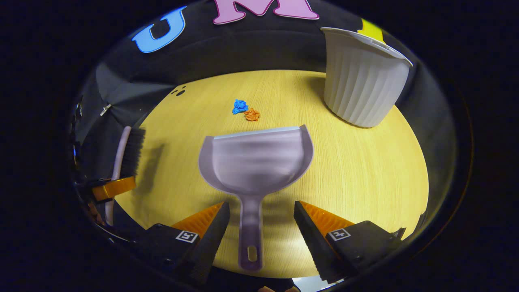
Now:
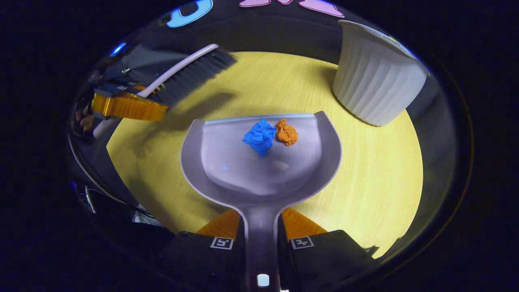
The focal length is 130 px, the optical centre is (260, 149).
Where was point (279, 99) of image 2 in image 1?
[282, 116]
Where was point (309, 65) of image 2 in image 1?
[297, 79]
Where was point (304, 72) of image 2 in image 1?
[292, 87]
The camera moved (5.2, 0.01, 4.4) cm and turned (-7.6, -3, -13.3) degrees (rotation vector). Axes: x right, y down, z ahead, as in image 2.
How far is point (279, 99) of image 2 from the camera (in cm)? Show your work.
Same point in image 1: (282, 116)
Lens distortion: too large to triangulate
Depth by eye ~ 23.1 cm
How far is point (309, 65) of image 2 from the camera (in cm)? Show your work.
Same point in image 1: (297, 79)
Lens distortion: too large to triangulate
Depth by eye ~ 29.5 cm
